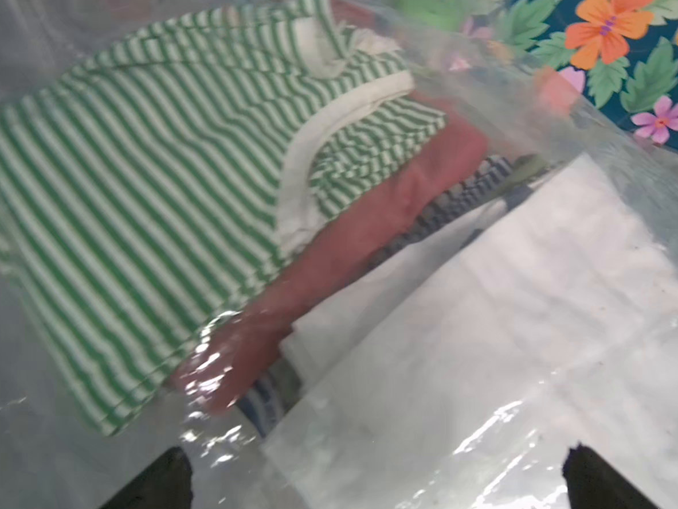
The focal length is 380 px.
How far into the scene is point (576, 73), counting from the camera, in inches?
14.7

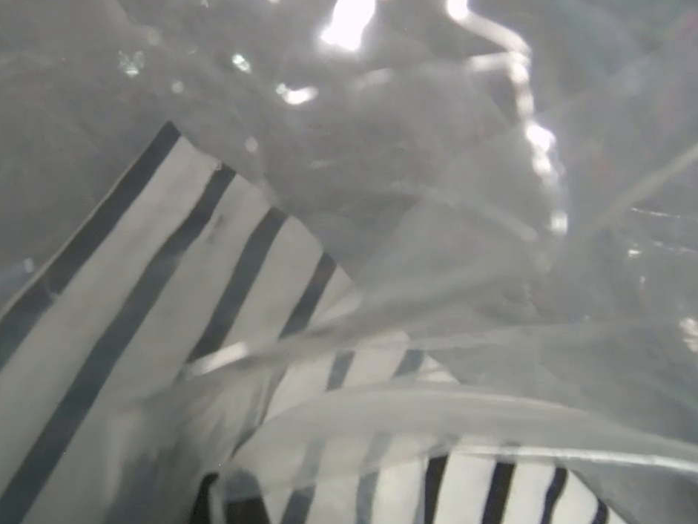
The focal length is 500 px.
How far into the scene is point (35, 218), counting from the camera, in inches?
4.2

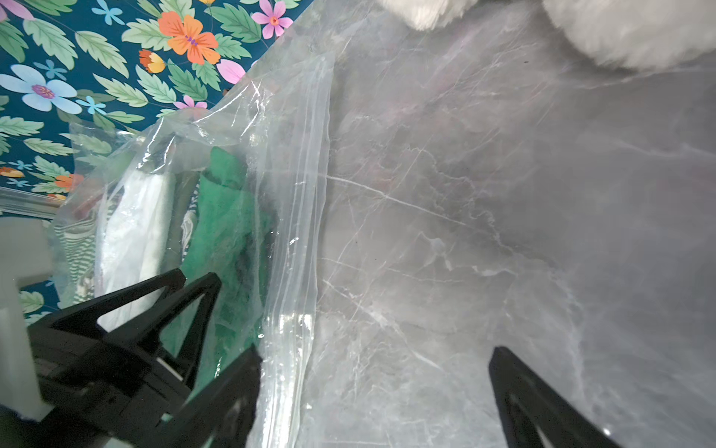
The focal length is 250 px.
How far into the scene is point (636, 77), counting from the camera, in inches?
6.0

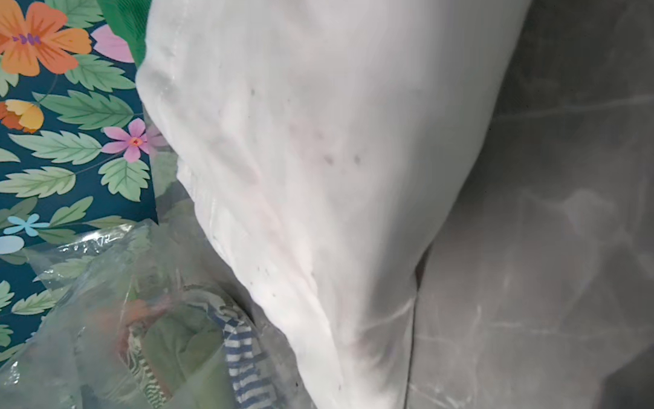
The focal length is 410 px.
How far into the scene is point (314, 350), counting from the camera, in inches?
7.0

